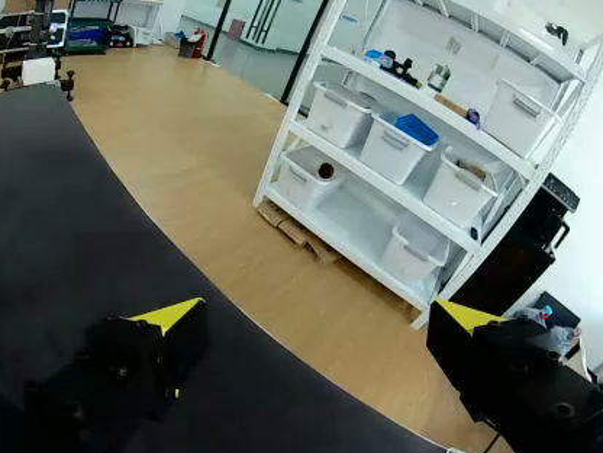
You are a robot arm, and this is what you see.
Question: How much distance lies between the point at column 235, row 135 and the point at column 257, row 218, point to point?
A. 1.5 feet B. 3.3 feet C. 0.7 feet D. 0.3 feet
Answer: B.

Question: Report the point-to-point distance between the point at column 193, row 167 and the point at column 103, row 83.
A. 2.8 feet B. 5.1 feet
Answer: B.

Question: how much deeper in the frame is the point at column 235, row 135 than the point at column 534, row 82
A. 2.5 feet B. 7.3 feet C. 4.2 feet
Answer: C.

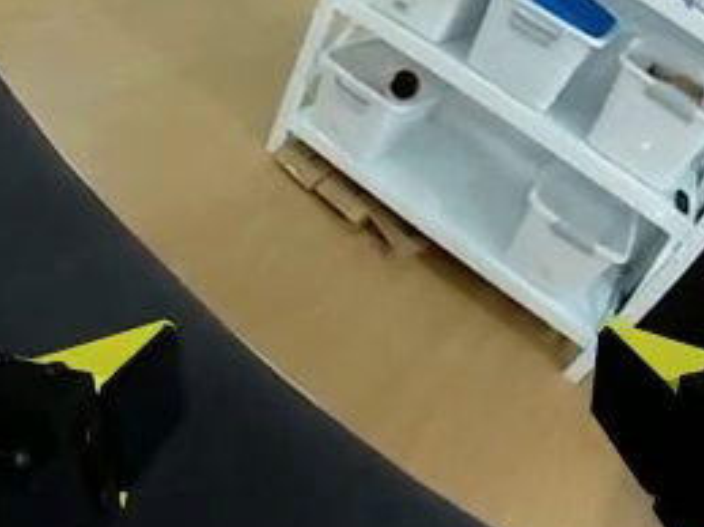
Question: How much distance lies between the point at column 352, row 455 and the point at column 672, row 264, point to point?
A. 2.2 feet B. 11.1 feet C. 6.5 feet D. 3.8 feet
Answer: D.

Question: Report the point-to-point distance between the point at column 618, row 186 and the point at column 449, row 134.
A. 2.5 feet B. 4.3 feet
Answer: A.

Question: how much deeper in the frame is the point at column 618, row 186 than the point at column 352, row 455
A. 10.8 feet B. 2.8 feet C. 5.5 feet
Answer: B.

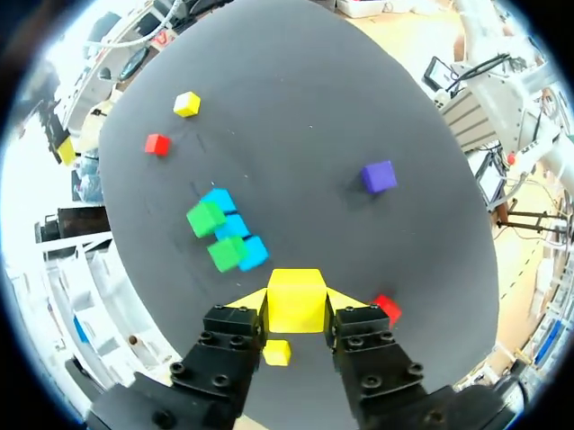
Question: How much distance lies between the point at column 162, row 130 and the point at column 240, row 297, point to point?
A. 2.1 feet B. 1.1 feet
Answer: B.

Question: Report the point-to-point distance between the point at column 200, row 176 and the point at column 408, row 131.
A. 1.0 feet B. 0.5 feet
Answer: A.

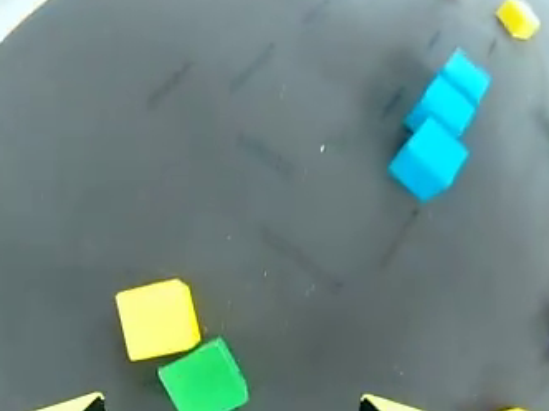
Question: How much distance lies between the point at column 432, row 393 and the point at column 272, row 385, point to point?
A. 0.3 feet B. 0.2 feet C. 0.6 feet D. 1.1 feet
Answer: A.

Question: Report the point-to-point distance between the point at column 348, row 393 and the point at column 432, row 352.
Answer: 0.2 feet

